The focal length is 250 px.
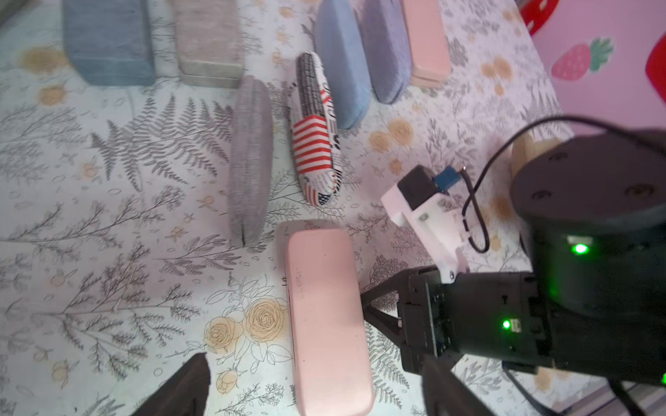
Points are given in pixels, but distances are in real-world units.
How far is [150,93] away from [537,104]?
604 millimetres

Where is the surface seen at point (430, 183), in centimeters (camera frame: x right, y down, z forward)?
(7.3, -1.6, 19.5)

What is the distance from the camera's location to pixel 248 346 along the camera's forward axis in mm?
225

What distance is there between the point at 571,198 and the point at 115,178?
0.337 meters

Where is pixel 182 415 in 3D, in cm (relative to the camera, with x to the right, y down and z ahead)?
(-4.3, 5.6, 6.7)

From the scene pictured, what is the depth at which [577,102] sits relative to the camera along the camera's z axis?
530 millimetres

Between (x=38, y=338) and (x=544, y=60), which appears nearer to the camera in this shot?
(x=38, y=338)

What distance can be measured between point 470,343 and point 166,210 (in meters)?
0.278

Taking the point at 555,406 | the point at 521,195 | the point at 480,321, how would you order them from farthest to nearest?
1. the point at 555,406
2. the point at 480,321
3. the point at 521,195

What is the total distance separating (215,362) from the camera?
214 mm

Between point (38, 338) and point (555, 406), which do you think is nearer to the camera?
point (38, 338)

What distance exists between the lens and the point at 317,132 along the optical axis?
24.5 cm

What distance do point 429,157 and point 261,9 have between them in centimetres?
29.3

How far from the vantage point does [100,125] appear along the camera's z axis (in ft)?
0.793

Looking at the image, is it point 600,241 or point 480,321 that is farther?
point 480,321

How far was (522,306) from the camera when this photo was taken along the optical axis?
153mm

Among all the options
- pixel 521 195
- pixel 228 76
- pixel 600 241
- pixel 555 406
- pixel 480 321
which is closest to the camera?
pixel 600 241

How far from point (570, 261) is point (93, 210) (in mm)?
341

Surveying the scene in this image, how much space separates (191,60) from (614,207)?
0.329 meters

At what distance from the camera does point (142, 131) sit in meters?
0.252

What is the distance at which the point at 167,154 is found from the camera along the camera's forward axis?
0.253 meters

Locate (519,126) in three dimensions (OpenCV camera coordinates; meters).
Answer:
(0.313, -0.127, 0.444)

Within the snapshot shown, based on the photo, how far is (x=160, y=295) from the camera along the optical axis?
0.216 metres
